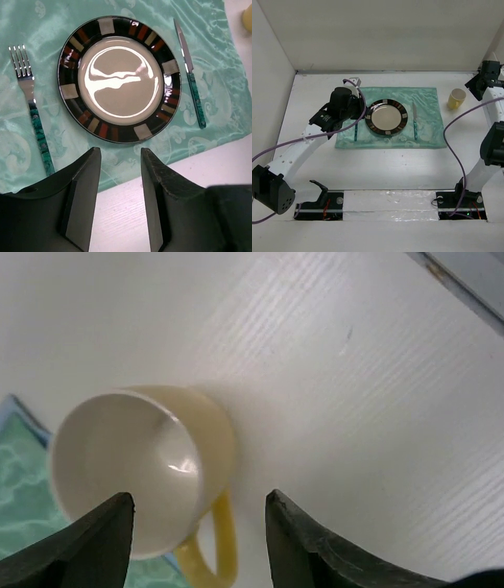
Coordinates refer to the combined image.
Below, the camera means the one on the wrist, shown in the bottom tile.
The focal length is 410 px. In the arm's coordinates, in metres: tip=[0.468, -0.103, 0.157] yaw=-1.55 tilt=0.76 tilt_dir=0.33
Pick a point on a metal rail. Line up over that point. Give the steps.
Metal rail: pixel (461, 256)
Going straight down, the gripper lands at: (262, 446)
Gap right in the image ~ 0.111 m
Gap up in the image ~ 0.110 m
Image right, in the arm's axes = (cos(yaw), sin(yaw)) = (cos(-1.55), sin(-1.55)) = (0.021, -1.000)
Image up, in the arm's axes = (-sin(yaw), cos(yaw)) = (1.000, 0.021)
Move = gap right * image right + gap up * image up = 0.111 * (0.021, -1.000) + 0.110 * (1.000, 0.021) = (0.112, -0.109) m
New position = tip + move = (0.468, -0.103) + (0.112, -0.109) = (0.580, -0.212) m
Length of the move = sqrt(0.112**2 + (-0.109)**2) = 0.156 m
Lined up before moving (within 0.02 m)? 0.156 >= 0.02, so no
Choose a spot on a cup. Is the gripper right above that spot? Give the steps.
Cup: pixel (143, 465)
Going straight down, the gripper lands at: (262, 446)
Gap right in the image ~ -0.073 m
Gap up in the image ~ -0.010 m
Image right, in the arm's axes = (cos(yaw), sin(yaw)) = (cos(-1.55), sin(-1.55)) = (0.021, -1.000)
Image up, in the arm's axes = (-sin(yaw), cos(yaw)) = (1.000, 0.021)
Move = gap right * image right + gap up * image up = -0.073 * (0.021, -1.000) + (-0.010) * (1.000, 0.021) = (-0.012, 0.073) m
New position = tip + move = (0.468, -0.103) + (-0.012, 0.073) = (0.456, -0.030) m
Length of the move = sqrt((-0.012)**2 + 0.073**2) = 0.074 m
Lined up (within 0.02 m)? 0.074 >= 0.02, so no
